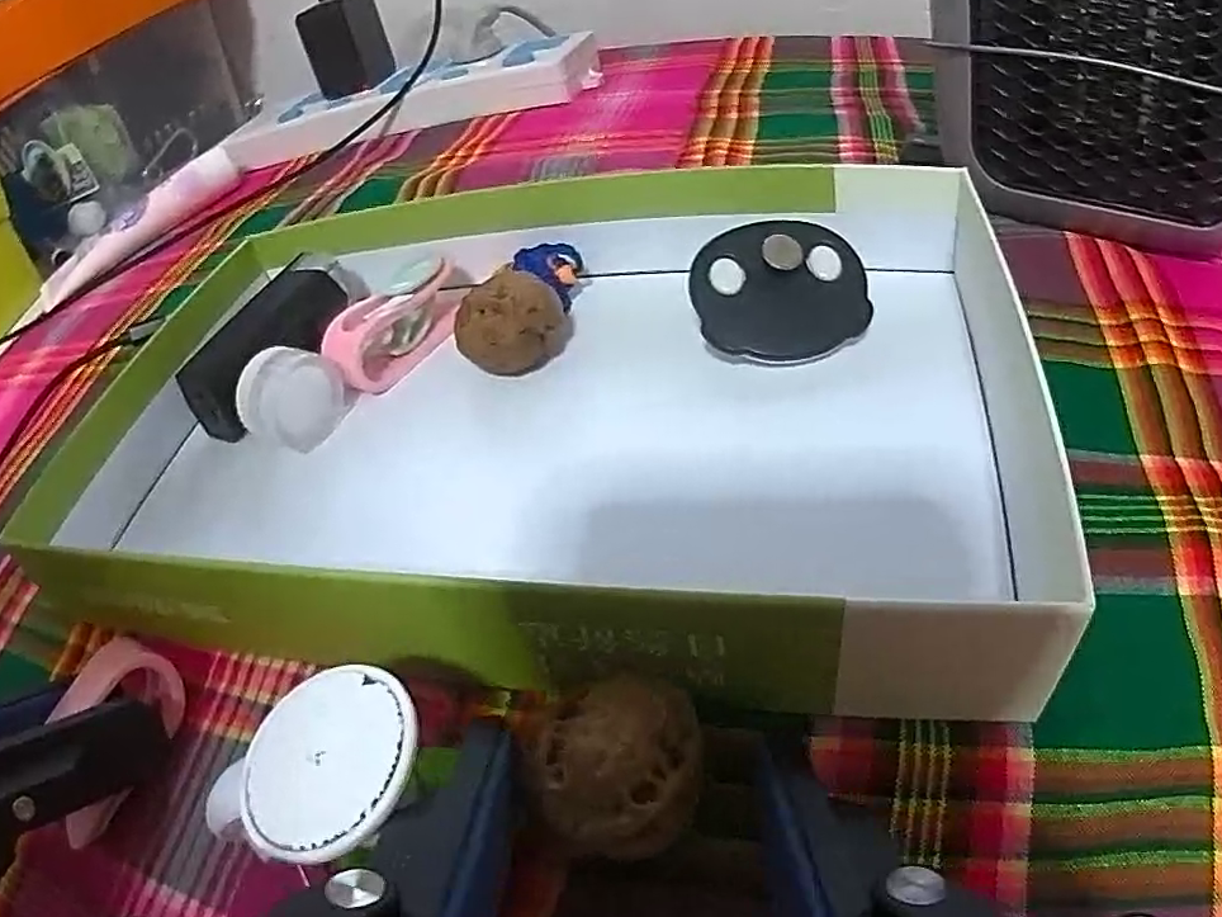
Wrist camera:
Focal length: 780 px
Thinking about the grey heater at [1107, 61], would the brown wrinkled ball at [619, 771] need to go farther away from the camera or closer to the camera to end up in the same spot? farther
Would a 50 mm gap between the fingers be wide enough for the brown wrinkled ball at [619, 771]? Yes
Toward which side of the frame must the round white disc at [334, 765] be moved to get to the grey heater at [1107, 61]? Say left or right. right
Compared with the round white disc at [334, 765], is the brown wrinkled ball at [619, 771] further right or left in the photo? right
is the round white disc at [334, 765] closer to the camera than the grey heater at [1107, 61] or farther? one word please closer
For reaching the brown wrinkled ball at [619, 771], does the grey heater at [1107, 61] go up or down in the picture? down
